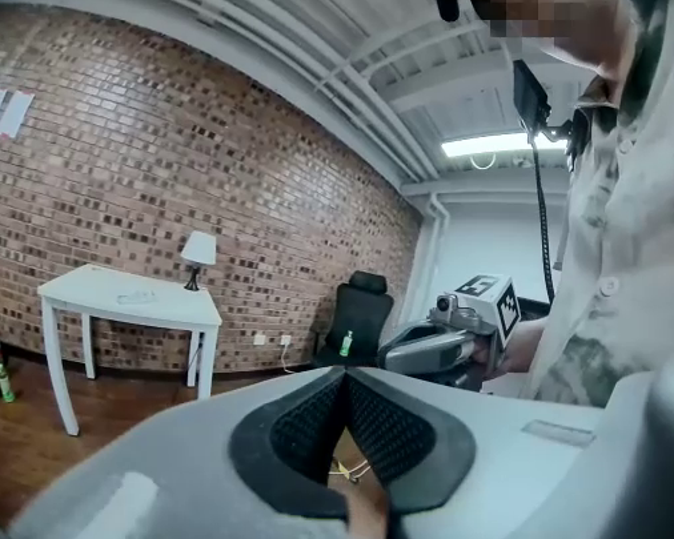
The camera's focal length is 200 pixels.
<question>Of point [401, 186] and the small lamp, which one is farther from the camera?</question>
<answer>point [401, 186]</answer>
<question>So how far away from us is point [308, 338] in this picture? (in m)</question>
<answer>1.88</answer>
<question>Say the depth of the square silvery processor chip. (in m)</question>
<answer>Not in view</answer>
